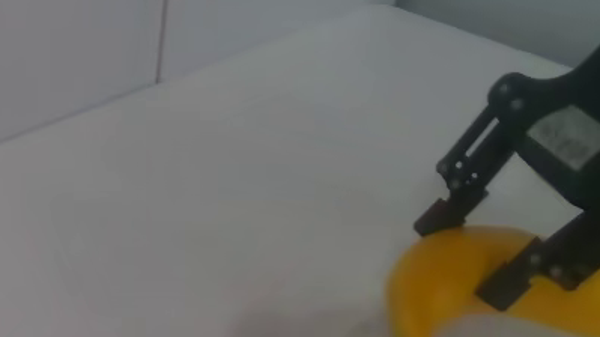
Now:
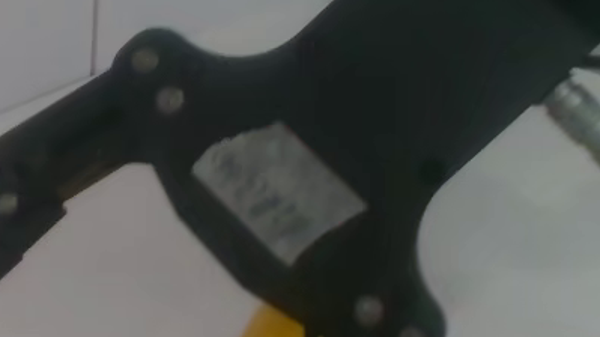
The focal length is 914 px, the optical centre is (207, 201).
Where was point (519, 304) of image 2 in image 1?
hidden
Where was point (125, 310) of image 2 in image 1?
[186, 304]
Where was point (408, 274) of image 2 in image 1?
moved
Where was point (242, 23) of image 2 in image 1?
[305, 38]
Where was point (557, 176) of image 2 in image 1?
out of view
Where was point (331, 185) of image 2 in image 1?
moved
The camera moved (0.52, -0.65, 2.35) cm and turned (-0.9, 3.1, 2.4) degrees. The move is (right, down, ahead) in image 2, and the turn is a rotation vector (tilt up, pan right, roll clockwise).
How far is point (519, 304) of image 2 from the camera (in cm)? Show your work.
Match in image 1: hidden, so can't triangulate
Depth by eye: about 48.7 cm
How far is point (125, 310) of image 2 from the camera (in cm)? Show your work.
Match in image 1: (186, 304)
Lens distortion: small
Corrected for the turn = (186, 304) rotated by (0.9, -3.1, -2.4) degrees = (141, 292)
Shift in y = 292 - 310 = -18 px
Pixels from centre = 292 - 201 = 91 px
Depth = (focal length * move down - pixels from centre * move ahead) / shift = (914 * (-0.65) - 91 * 2.35) / (-18) = (-594.1 - 213.85) / (-18) = -807.95 / (-18) = 44.9 cm
